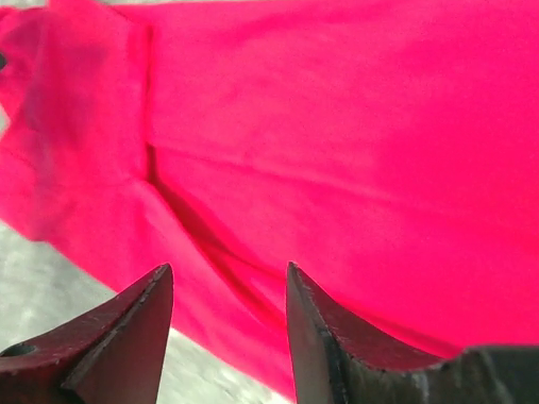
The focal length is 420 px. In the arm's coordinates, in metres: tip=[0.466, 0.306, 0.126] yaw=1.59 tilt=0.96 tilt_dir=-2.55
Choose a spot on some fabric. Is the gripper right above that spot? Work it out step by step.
Fabric: at (374, 140)
Going straight down, the gripper lands at: (347, 242)
Error right in the picture ≈ 0.013 m
Error up in the picture ≈ 0.054 m
Picture right, in the arm's axes = (cos(yaw), sin(yaw)) = (cos(1.59), sin(1.59)) = (-0.019, 1.000)
Picture up, in the arm's axes = (-sin(yaw), cos(yaw)) = (-1.000, -0.019)
Move = error right · picture right + error up · picture up = 0.013 · (-0.019, 1.000) + 0.054 · (-1.000, -0.019) = (-0.054, 0.012) m
New position = tip + move = (0.466, 0.306) + (-0.054, 0.012) = (0.412, 0.318) m
Length of the move = √((-0.054)² + 0.012²) = 0.055 m
Lined up (within 0.02 m)? 0.055 ≥ 0.02, so no
